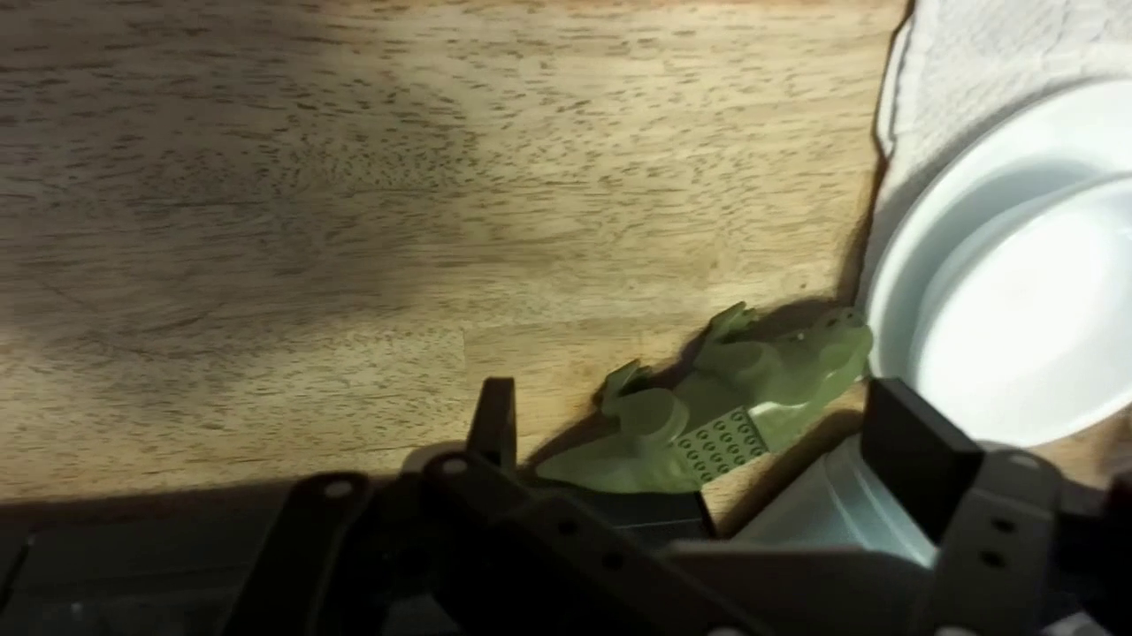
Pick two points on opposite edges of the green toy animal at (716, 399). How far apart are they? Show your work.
Actual size ≈ 15.1 cm
Endpoints: (568, 481), (862, 319)
Size in the image = √((862 − 568)² + (481 − 319)²) = 336 px
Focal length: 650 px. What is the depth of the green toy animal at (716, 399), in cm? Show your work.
Depth = focal length × actual size / size in the image = 650 × 15.1 / 336 = 29.2 cm
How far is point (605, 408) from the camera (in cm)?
30.5
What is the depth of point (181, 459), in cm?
29.7
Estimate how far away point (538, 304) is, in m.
0.286
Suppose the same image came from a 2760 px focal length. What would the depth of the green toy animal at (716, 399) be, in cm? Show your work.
Depth = focal length × actual size / size in the image = 2760 × 15.1 / 336 = 124.0 cm
